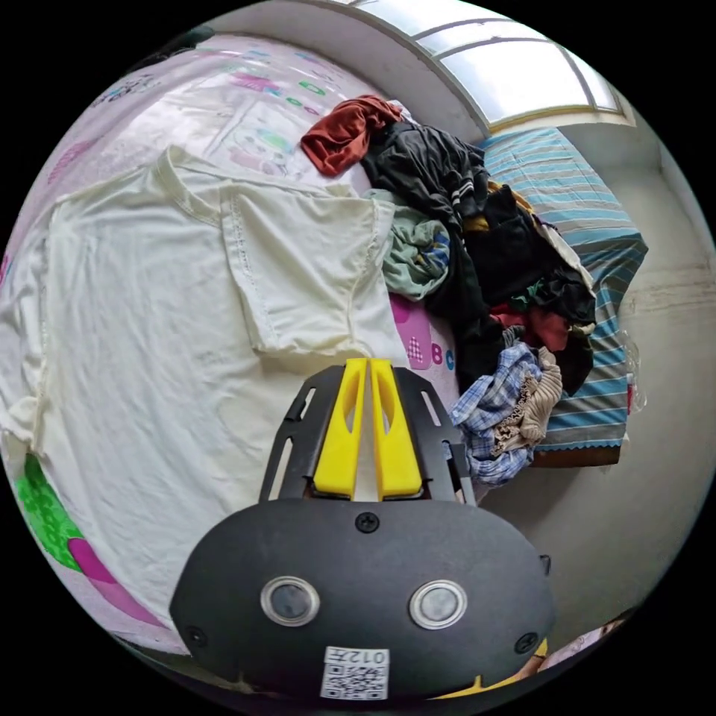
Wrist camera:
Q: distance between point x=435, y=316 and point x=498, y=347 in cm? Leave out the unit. 28.9
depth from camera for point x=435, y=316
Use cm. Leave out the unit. 59.7
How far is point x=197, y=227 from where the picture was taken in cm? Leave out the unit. 19.8
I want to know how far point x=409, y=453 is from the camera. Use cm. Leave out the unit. 7.2
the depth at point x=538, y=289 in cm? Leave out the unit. 72.4
